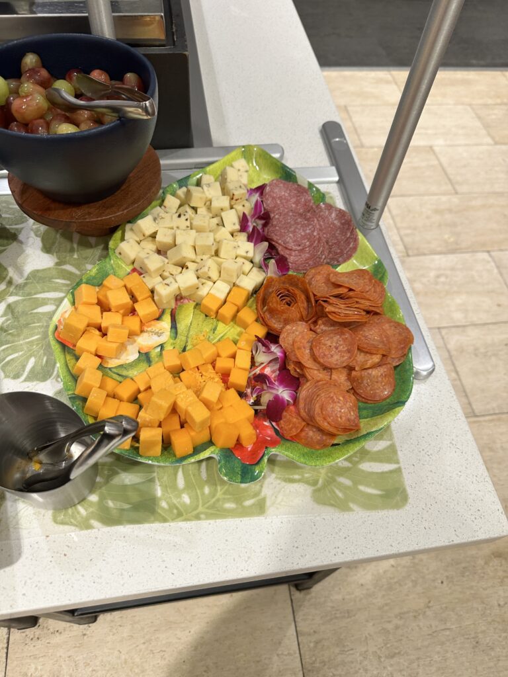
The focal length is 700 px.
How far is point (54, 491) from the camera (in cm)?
68.4
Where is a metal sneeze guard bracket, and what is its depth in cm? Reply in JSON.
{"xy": [374, 238], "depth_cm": 97.5}
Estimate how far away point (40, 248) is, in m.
0.934
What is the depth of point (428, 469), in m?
0.796
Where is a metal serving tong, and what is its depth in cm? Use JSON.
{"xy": [104, 106], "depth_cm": 74.9}
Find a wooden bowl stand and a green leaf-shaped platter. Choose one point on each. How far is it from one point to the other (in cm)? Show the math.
Wooden bowl stand: at (93, 211), depth ~ 87.0 cm
Green leaf-shaped platter: at (217, 330), depth ~ 86.4 cm
Offset in the image plane ~ 21.3 cm
Depth offset = 87.0 - 86.4 = 0.6 cm
Straight-line distance = sqrt(offset in the image plane**2 + depth offset**2) = sqrt(21.3**2 + 0.6**2) = 21.3 cm
